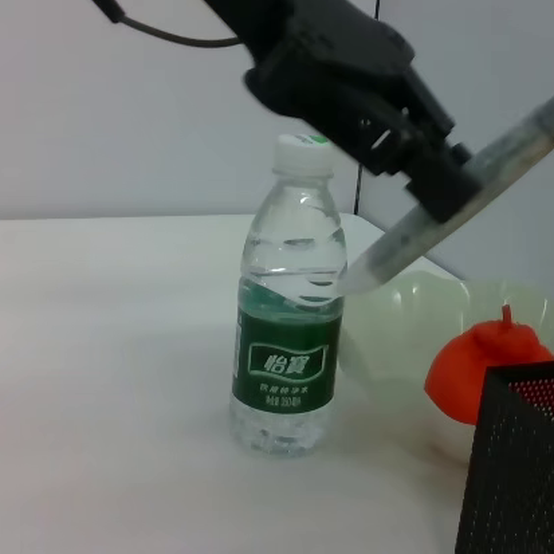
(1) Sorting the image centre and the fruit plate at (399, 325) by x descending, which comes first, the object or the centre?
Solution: the object
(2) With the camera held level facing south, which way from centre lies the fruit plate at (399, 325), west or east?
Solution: west
